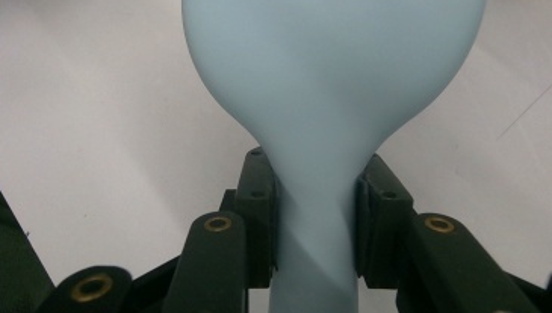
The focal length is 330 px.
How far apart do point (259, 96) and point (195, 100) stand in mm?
125

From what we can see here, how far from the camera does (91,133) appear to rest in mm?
184

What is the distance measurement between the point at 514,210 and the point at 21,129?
0.26 m

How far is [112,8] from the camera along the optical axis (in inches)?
8.45

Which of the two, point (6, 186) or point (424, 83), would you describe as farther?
point (6, 186)

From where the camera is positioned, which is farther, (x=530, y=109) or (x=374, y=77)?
(x=530, y=109)

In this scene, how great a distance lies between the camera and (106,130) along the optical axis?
0.18 metres

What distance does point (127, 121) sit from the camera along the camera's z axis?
0.18 metres

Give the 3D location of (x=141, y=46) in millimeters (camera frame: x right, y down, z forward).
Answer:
(-82, -67, 202)

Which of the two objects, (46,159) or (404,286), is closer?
(404,286)

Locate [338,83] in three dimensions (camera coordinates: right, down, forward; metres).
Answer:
(0.013, -0.015, 0.068)

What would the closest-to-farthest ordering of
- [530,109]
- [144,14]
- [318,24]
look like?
[318,24]
[530,109]
[144,14]

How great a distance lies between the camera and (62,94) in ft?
0.64

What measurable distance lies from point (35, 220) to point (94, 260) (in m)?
0.04

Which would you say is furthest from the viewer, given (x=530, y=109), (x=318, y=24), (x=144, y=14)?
(x=144, y=14)

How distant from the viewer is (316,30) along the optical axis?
0.06 m

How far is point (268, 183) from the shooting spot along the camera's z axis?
0.08 m

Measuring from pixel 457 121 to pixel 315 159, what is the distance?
0.12 meters

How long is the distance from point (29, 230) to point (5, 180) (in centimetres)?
3.4

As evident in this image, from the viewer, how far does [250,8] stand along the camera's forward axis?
2.45 inches

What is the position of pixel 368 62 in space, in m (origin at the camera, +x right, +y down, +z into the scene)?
(0.019, -0.019, 0.066)

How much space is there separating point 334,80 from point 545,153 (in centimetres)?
14.9

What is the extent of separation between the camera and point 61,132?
0.19 meters
